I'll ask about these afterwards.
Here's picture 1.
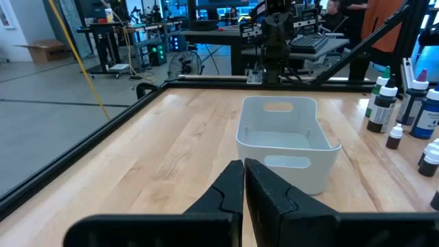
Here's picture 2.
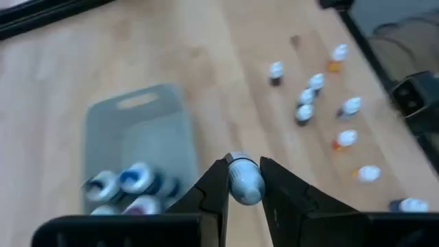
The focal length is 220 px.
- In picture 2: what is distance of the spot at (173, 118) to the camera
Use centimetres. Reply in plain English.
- The scene depth at the spot at (173, 118) is 35.9 centimeters.
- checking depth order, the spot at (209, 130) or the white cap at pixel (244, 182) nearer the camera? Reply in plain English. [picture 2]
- When the spot at (209, 130) and the white cap at pixel (244, 182) are compared by distance to the camera, the closer is the white cap at pixel (244, 182).
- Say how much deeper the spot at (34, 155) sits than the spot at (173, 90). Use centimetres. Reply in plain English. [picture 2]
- The camera's distance to the spot at (34, 155) is greater than its distance to the spot at (173, 90) by 9.2 centimeters.
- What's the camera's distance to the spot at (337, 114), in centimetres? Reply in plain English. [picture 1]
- Relative to the camera, the spot at (337, 114) sits at a depth of 56.4 centimeters.
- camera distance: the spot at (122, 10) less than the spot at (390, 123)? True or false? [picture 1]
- false
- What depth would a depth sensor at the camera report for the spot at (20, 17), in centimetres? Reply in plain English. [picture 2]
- Measured from the camera, the spot at (20, 17) is 49.8 centimeters away.
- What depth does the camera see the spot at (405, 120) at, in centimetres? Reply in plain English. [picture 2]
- The picture puts the spot at (405, 120) at a depth of 29.5 centimeters.
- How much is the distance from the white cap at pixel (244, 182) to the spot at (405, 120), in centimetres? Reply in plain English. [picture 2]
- The real-world distance between the white cap at pixel (244, 182) and the spot at (405, 120) is approximately 31.8 centimeters.
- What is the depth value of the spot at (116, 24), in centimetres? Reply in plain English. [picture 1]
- From the lens, the spot at (116, 24) is about 348.2 centimeters away.
